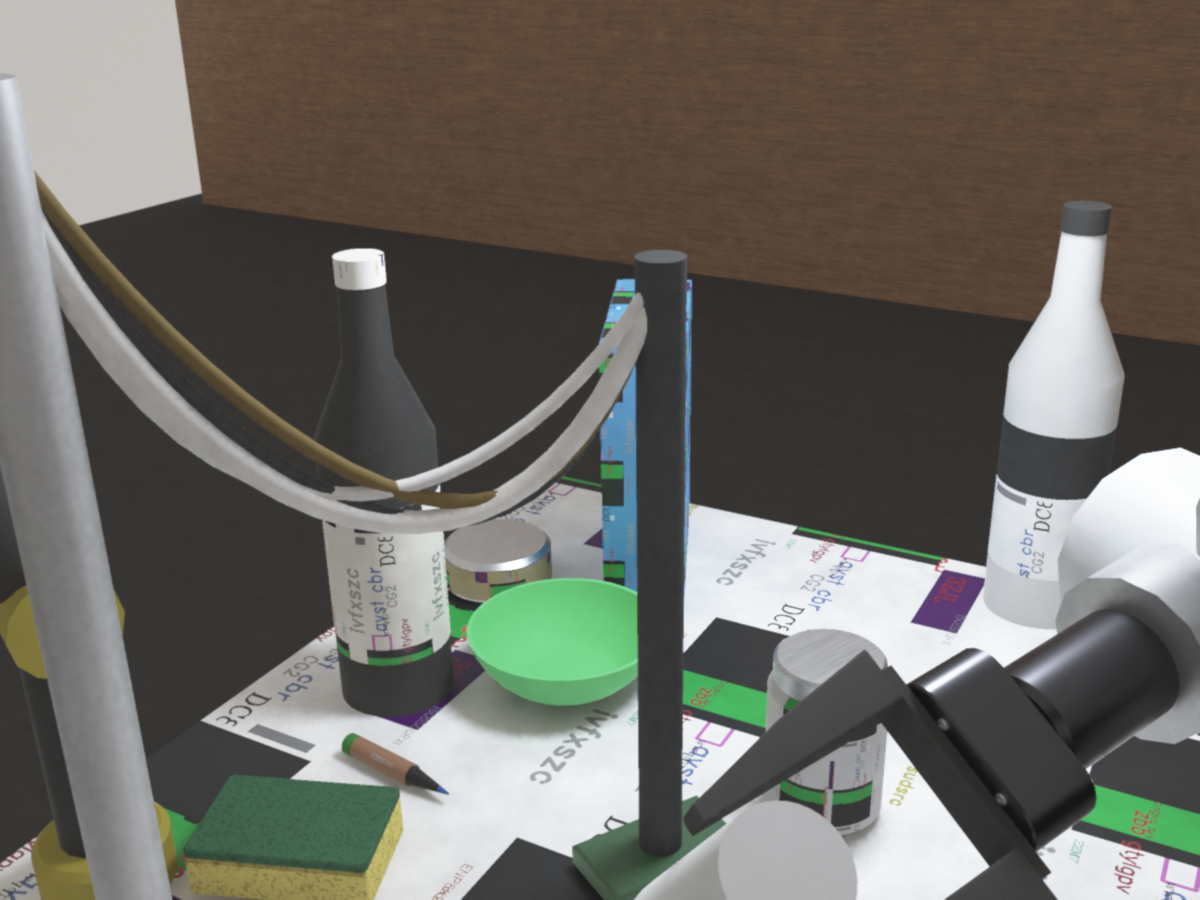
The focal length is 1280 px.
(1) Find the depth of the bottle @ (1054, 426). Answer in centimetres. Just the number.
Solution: 87.4
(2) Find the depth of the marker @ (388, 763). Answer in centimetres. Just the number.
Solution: 78.1
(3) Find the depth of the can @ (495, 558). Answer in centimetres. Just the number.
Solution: 97.4
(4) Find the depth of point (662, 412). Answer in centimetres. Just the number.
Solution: 59.4
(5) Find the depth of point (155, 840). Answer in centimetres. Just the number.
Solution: 53.3
